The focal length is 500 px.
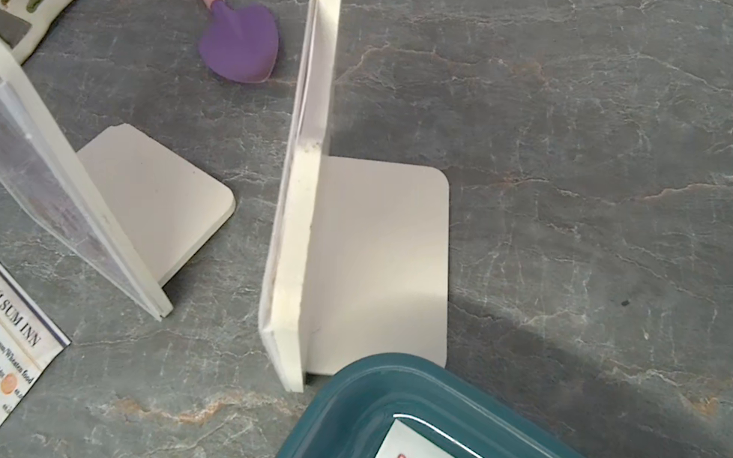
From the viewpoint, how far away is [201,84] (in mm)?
457

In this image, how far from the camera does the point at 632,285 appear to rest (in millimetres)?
335

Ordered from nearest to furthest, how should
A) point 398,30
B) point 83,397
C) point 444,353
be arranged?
point 444,353
point 83,397
point 398,30

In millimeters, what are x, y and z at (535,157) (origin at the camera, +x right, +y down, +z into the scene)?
(128, -50, 380)

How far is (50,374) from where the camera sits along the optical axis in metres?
0.38

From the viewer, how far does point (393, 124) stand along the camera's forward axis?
0.41m

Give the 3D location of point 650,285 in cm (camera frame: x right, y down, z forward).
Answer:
(19.0, 3.5, 33.3)

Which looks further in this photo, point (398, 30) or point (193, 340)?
point (398, 30)

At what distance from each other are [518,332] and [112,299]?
0.30 metres

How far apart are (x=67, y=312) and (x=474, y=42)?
38.7 centimetres

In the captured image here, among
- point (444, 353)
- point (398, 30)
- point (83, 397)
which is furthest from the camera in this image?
point (398, 30)

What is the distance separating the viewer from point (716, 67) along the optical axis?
38.3 cm

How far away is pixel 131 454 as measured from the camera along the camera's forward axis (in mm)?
347

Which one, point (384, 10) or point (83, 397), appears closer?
point (83, 397)

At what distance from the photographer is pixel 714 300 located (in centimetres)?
32.3

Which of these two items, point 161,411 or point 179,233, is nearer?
point 161,411

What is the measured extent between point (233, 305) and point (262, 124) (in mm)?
148

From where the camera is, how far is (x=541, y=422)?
0.31 metres

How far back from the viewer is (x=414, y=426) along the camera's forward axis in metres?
0.32

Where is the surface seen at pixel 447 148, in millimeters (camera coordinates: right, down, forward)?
(63, -59, 395)

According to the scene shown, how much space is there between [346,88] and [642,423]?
1.037 ft

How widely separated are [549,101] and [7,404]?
0.46 meters

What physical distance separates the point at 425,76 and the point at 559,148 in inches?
4.82
